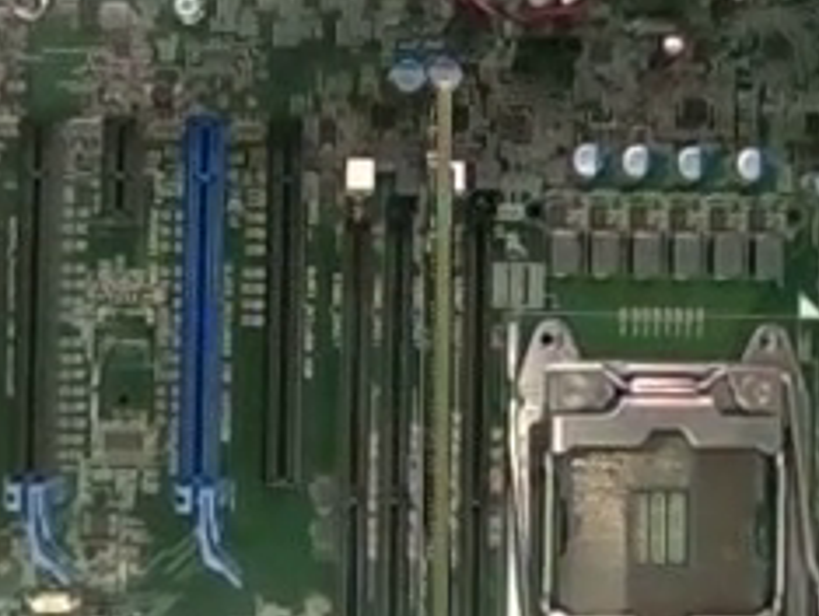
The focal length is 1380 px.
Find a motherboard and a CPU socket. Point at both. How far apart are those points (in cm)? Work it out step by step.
Motherboard: pixel (288, 351), depth: about 34.4 cm
CPU socket: pixel (663, 523), depth: about 34.7 cm
Offset across the image: about 10.4 cm
Depth offset = 34.7 - 34.4 = 0.3 cm
Total distance = sqrt(offset across the image^2 + depth offset^2) = sqrt(10.4^2 + 0.3^2) = 10.4 cm
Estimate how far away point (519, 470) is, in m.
0.347
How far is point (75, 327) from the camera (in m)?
0.347
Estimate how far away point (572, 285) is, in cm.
35.1
